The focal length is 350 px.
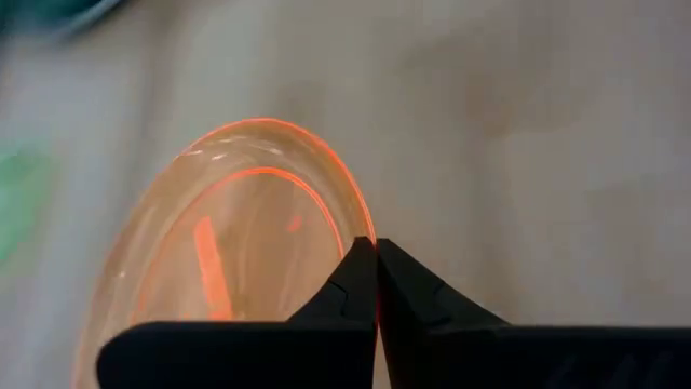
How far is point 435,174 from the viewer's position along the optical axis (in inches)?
7.58

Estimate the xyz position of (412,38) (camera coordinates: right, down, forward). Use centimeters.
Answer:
(4.2, -10.3, 22.5)

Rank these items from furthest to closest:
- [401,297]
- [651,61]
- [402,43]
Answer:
[402,43] > [651,61] > [401,297]

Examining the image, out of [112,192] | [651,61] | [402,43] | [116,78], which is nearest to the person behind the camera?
[651,61]

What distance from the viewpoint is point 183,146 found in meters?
0.261

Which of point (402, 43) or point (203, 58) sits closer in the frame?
point (402, 43)

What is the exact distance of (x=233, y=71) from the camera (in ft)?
0.882

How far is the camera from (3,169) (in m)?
0.325

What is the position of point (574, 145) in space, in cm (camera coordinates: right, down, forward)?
(11.4, -2.6, 17.4)

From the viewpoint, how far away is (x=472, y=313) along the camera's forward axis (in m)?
0.062

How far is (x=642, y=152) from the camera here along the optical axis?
0.537 feet

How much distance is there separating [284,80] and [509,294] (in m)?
0.197

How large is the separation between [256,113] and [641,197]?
227 millimetres

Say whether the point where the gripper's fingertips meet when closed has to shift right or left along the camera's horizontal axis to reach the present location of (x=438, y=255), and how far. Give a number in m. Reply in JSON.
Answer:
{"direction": "right", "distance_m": 0.036}

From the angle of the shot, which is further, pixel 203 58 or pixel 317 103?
pixel 203 58

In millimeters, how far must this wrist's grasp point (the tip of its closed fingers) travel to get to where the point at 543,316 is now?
97

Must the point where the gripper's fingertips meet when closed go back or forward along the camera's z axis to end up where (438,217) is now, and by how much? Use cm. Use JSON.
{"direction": "forward", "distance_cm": 7.5}

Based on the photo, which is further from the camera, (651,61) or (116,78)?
(116,78)

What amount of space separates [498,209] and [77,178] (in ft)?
1.059

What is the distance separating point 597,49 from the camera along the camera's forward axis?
185 mm

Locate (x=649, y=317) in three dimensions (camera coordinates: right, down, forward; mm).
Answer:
(126, 50, 145)

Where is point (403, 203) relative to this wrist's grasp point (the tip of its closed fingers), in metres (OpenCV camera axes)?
(0.020, -0.016, 0.084)

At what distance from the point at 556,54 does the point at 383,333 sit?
0.610 ft

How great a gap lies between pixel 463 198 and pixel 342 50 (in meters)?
0.134

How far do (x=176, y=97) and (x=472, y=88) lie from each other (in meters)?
0.226

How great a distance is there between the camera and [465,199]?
0.183 meters

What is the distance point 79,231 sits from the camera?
267 millimetres
